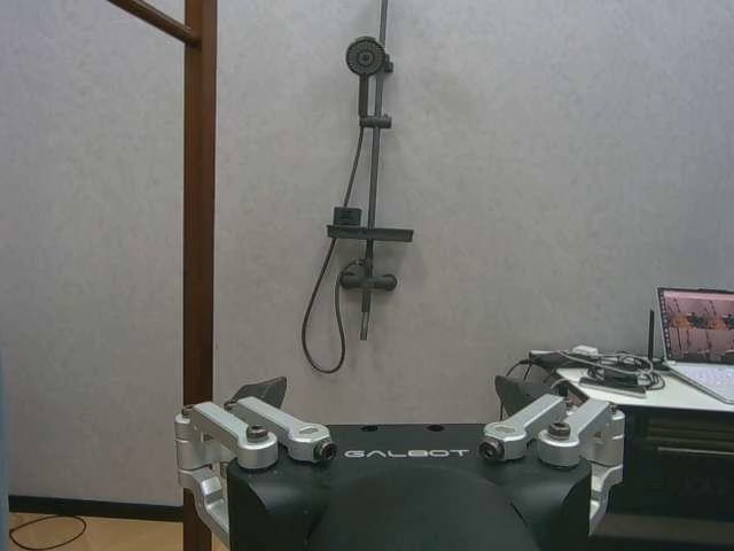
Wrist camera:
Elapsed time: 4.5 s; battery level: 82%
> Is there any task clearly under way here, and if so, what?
No clear task; the gripper is empty
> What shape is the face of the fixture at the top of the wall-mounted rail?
Round
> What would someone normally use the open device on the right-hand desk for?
It is a laptop, normally used for computing work such as typing and viewing things on a screen.
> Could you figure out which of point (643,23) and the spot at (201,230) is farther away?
point (643,23)
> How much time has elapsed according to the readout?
The elapsed time is 4.5 seconds.
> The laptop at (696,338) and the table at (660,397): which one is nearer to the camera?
the table
